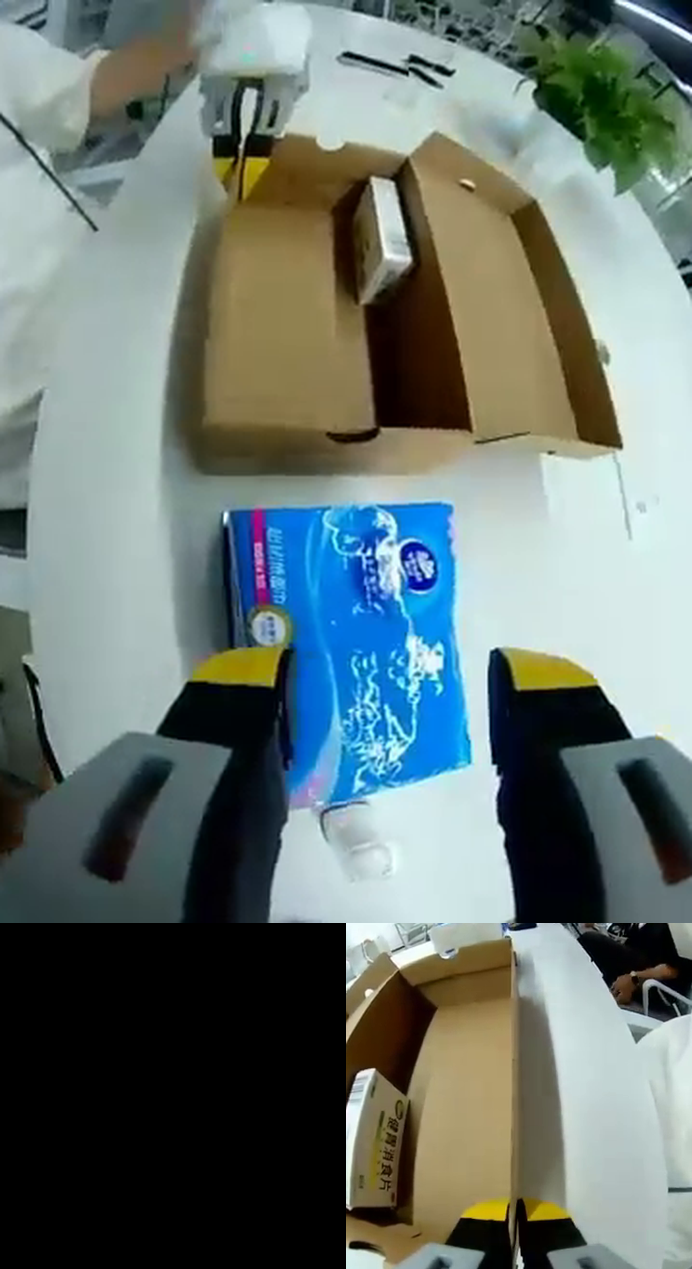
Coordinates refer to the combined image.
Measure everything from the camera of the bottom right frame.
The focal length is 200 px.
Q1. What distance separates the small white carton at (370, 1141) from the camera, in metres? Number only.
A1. 0.125

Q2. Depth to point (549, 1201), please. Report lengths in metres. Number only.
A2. 0.143

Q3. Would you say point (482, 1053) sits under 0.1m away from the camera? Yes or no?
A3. No.

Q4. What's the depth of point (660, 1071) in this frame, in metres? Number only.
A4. 0.188

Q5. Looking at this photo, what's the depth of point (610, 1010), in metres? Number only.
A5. 0.240

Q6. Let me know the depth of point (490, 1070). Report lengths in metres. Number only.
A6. 0.199

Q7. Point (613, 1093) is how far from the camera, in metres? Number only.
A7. 0.183

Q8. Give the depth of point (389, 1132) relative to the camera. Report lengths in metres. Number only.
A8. 0.152

